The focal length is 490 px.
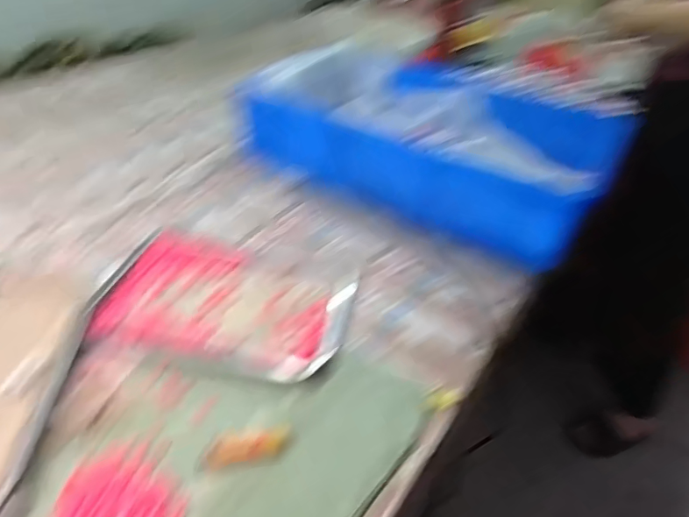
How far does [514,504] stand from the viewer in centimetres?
113.1

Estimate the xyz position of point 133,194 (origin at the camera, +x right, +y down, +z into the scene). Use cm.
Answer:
(-37.0, -11.3, 86.1)

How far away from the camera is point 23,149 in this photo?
2.957 ft

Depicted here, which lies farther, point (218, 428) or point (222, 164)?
point (222, 164)

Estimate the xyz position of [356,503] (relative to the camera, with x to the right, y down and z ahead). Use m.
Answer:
(0.011, 0.227, 0.454)

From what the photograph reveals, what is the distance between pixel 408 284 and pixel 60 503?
490 millimetres

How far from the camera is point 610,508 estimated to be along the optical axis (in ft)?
3.71

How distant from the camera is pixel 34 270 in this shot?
655 millimetres

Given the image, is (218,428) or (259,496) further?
(218,428)

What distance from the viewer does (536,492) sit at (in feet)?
3.66

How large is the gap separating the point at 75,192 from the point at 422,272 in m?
0.59

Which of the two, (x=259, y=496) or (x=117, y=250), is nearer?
(x=259, y=496)

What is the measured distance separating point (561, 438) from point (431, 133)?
2.567 feet

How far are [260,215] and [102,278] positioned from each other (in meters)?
0.26

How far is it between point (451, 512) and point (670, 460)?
58.0 centimetres

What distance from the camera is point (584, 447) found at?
1.24m

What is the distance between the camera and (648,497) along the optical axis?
3.888 ft

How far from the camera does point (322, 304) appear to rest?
64.7 cm

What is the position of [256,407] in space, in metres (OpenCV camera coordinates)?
(-0.094, 0.160, 0.525)

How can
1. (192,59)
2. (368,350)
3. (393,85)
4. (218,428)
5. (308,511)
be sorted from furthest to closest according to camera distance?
1. (192,59)
2. (393,85)
3. (368,350)
4. (218,428)
5. (308,511)

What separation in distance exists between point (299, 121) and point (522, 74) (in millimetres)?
589

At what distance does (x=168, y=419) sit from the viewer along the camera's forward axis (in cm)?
51.4

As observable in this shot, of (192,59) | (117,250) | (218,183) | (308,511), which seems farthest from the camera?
(192,59)
